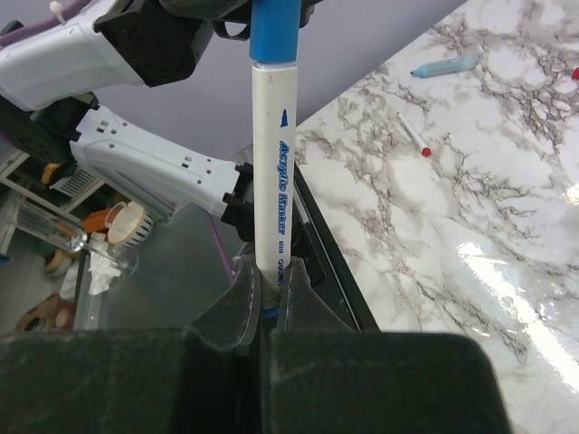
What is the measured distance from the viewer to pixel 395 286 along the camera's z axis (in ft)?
1.429

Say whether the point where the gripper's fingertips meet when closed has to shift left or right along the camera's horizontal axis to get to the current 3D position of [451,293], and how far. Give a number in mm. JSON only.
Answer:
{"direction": "right", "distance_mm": 185}

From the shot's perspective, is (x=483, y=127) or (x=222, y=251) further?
(x=222, y=251)

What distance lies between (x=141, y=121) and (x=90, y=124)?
277 millimetres

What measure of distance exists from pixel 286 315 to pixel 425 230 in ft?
1.325

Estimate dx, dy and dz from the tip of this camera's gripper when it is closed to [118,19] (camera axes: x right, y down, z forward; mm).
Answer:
(-110, -153, 86)

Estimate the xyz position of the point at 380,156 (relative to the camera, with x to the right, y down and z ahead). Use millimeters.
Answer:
(139, -98, 557)

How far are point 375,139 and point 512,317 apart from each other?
1.100 feet

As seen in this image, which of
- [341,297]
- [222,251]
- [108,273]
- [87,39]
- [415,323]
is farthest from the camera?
[108,273]

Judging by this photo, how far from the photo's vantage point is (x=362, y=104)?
64.6 centimetres

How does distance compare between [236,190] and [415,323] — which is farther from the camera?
[236,190]

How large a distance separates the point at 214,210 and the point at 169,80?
21.4 cm

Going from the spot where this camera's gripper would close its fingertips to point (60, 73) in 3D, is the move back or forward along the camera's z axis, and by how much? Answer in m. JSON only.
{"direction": "forward", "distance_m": 0.158}

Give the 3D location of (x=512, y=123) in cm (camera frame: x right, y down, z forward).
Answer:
(29.1, -12.6, 46.3)

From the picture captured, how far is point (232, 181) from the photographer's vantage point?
17.81 inches

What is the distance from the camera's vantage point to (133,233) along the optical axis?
755 mm

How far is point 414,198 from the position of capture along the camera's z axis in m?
0.485

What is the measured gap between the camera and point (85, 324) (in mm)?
753

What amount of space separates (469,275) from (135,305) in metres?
0.599

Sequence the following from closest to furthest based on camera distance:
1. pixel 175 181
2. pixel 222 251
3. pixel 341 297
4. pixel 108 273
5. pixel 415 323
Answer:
pixel 415 323, pixel 175 181, pixel 341 297, pixel 222 251, pixel 108 273

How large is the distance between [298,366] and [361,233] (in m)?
0.480

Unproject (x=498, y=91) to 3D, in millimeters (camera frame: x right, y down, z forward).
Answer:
(295, -181, 501)

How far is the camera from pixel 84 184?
2.216 metres

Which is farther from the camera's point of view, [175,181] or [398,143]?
[398,143]

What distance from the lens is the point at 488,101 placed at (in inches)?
19.73

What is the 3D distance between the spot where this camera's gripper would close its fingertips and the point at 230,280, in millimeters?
459

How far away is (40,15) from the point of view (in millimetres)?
516
